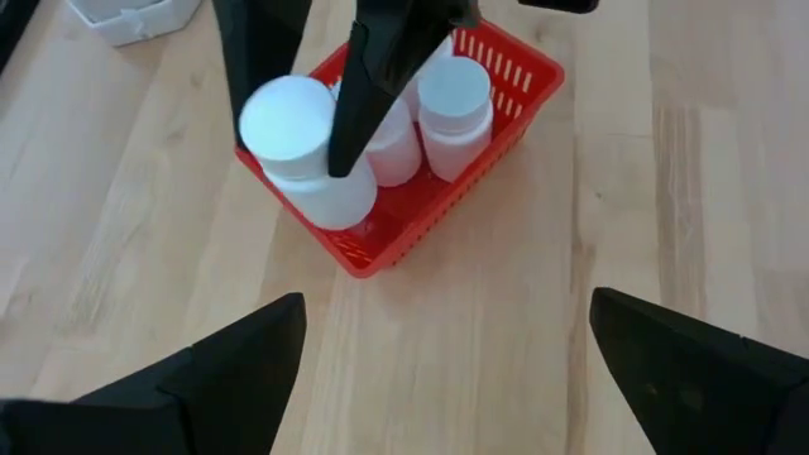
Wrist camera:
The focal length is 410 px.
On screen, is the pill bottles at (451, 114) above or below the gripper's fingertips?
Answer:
Above.
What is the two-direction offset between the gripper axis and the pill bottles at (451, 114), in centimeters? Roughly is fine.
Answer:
Right by 1 cm, up by 4 cm.
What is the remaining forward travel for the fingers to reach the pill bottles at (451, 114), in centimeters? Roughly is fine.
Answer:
11 cm.
